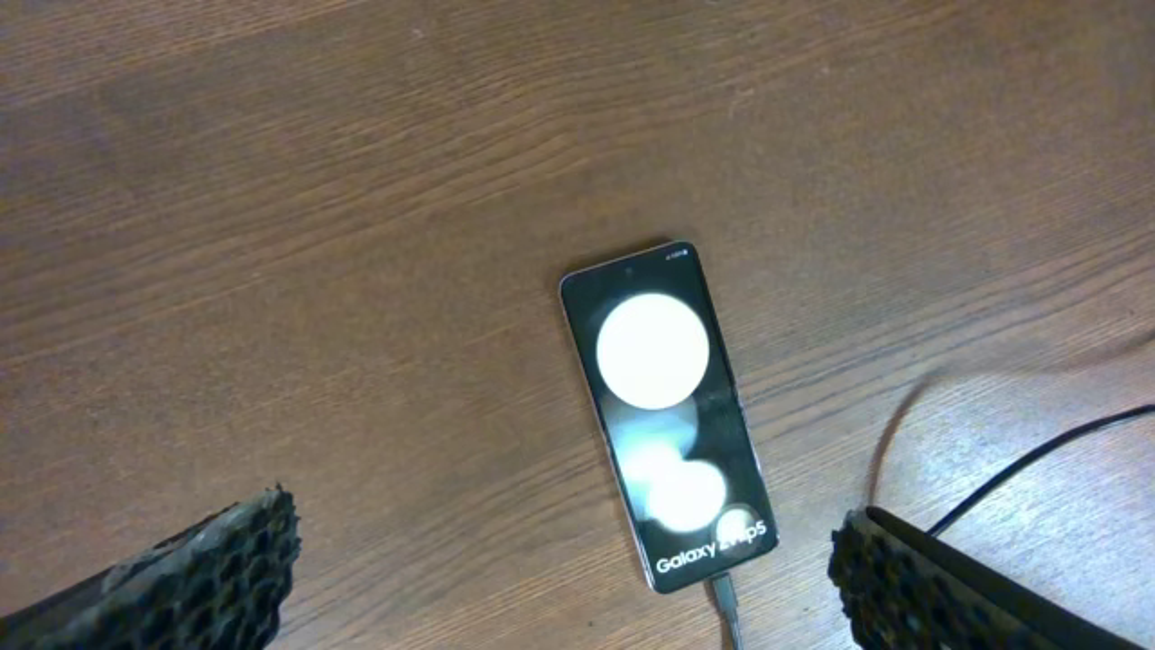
Does the width of the phone exceed 47 millimetres? Format: JSON
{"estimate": true}
Check the length of the phone. Report lengths in millimetres. Format: JSON
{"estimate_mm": 164}
